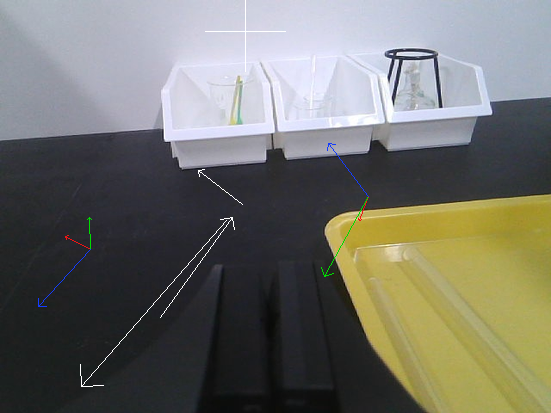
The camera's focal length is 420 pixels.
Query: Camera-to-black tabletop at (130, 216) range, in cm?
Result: 50.9 cm
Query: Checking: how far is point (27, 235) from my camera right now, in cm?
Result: 48.0 cm
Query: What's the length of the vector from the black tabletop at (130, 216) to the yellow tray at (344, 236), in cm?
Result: 25.7 cm
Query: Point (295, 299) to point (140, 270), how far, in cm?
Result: 35.1 cm
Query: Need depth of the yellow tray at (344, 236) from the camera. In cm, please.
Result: 41.4 cm
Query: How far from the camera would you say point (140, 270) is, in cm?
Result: 41.3 cm
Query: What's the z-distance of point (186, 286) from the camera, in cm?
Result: 38.6 cm
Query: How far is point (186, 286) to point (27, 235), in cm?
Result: 21.8 cm
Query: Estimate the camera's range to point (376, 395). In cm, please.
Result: 6.6 cm
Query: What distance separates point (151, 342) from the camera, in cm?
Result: 32.8 cm
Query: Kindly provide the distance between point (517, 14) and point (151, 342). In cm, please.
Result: 84.6 cm
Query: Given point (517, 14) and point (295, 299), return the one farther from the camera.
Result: Point (517, 14)
